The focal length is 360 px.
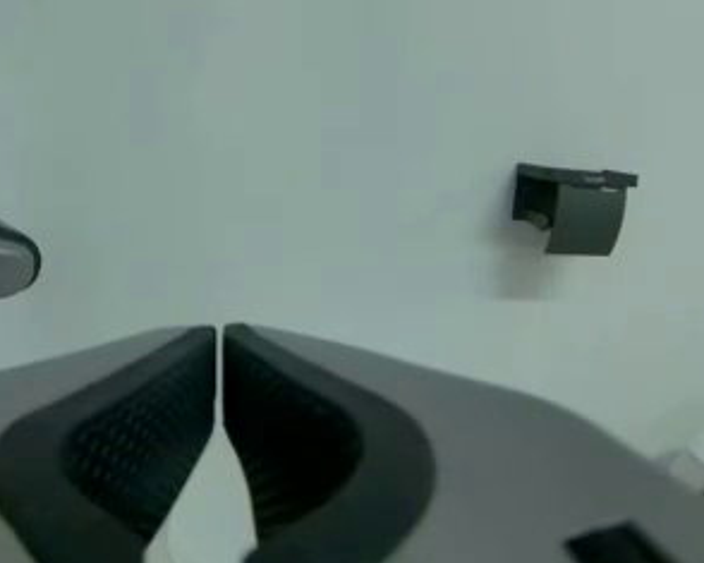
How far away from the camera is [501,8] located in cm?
53.1

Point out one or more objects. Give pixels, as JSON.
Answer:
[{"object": "black holder", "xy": [571, 207]}]

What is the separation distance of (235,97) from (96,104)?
30.5cm

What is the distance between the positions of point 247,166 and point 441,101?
35.6 cm

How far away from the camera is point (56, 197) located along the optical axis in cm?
59.5

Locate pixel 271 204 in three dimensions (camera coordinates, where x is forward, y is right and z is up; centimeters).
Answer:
(62.7, -13.7, 13.1)

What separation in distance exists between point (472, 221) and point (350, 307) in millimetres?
262

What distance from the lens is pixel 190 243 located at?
25.42 inches

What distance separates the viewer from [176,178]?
0.598 metres

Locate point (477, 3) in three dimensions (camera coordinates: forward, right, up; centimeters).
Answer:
(52.5, 25.6, 44.2)

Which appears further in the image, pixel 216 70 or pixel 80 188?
pixel 80 188

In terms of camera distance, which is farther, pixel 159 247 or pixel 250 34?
pixel 159 247

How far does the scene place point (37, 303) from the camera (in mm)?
688

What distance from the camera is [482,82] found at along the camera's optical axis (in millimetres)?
576

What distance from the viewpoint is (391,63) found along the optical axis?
55.3cm

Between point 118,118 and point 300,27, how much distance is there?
402 mm

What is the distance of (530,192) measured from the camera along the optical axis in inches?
24.13
